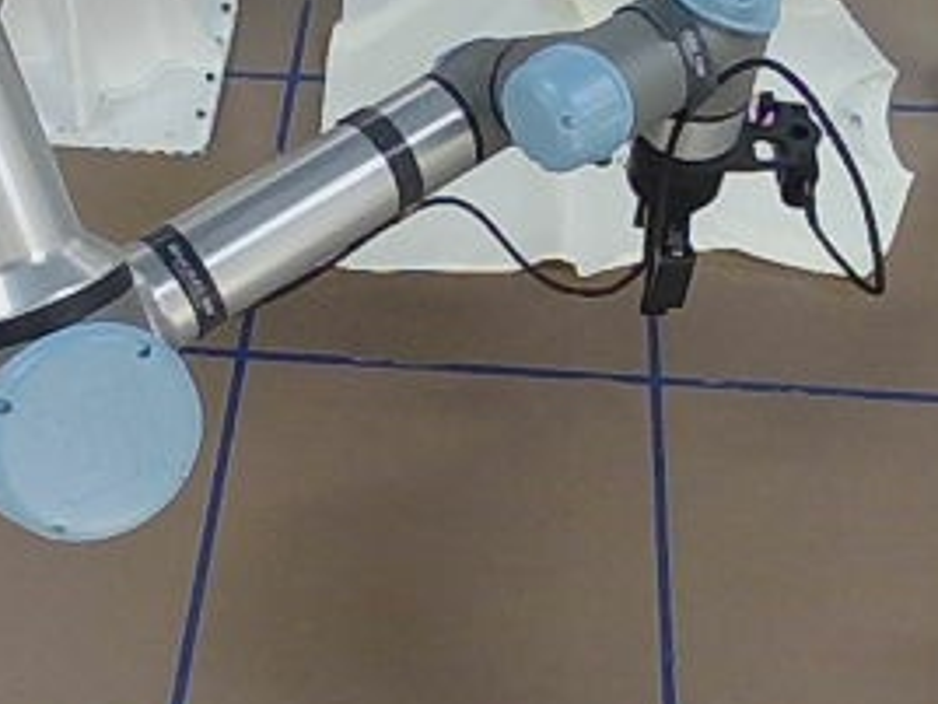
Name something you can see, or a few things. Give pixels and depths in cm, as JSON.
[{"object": "white long-sleeve printed shirt", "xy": [390, 33], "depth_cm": 151.2}]
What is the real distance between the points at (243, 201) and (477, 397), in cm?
43.6
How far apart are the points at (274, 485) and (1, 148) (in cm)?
58.1
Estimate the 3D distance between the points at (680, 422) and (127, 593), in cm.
52.6
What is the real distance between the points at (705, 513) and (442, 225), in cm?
41.2
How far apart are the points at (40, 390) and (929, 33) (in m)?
1.28
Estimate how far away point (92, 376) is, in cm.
63.6
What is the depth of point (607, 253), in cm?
132.1
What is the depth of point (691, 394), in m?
1.23
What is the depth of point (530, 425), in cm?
120.9
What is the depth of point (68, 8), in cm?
134.8
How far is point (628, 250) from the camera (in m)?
1.32
